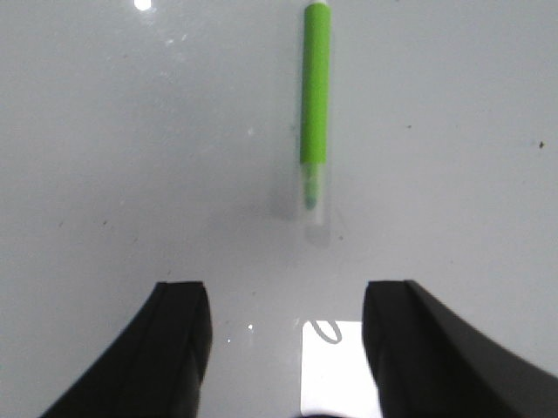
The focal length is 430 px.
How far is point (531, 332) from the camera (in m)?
0.257
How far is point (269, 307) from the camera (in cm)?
25.6
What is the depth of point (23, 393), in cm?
24.9
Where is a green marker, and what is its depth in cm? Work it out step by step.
Position in the image: (315, 97)
Opposite edges: (302, 106), (327, 107)
Span in the image = √((327 − 302)² + (107 − 106)²) = 25 px
Physical span ≈ 1.5 cm
Distance from the camera = focal length × physical span / span in the image = 430 × 1.5 / 25 = 25.8 cm
